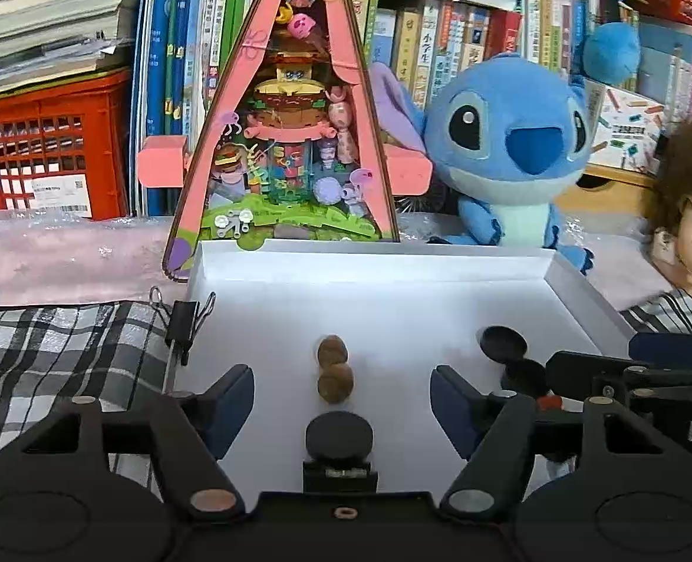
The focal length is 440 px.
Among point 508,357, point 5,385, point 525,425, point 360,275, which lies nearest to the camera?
point 525,425

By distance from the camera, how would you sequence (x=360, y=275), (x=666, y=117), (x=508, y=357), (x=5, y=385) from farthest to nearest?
(x=666, y=117)
(x=360, y=275)
(x=508, y=357)
(x=5, y=385)

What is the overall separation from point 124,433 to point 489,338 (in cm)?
25.2

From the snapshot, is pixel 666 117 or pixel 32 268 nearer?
pixel 32 268

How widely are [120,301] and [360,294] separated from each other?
169 mm

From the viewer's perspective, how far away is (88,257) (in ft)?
1.017

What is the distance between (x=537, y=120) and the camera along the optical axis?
0.286 metres

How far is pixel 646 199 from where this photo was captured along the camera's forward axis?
472 mm

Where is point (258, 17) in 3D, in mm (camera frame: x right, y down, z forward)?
(-51, -154, 222)

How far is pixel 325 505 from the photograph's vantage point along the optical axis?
61 mm

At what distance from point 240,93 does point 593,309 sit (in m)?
0.303

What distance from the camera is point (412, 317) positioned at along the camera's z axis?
303 millimetres

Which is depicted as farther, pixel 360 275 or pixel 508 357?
pixel 360 275

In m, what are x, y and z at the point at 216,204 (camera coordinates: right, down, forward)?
(-0.094, -0.055, 0.308)

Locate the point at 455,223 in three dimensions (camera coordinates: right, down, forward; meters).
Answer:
(0.108, -0.056, 0.423)

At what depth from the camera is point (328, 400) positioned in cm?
23.3

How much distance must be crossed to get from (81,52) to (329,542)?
0.356 m

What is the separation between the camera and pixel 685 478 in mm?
53

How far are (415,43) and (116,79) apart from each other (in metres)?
0.283

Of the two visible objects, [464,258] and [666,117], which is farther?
[666,117]

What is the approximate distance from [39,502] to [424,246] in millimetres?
309

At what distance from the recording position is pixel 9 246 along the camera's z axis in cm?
30.0

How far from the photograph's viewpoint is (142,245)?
1.098ft
